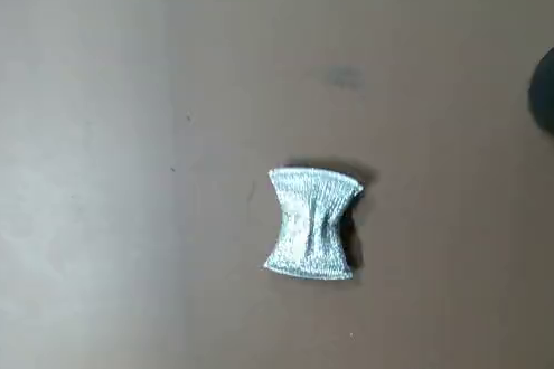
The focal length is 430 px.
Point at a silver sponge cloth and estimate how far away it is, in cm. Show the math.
Position in the image: (312, 225)
Edges: (306, 277), (317, 168)
Size in pixels = √((317 − 306)² + (277 − 168)²) = 110 px
Physical size ≈ 11.8 cm
Depth = focal length × physical size / size in pixels = 430 × 11.8 / 110 = 46.1 cm
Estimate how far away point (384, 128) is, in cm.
43.8
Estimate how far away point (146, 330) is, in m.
0.509
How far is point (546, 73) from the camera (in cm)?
39.6
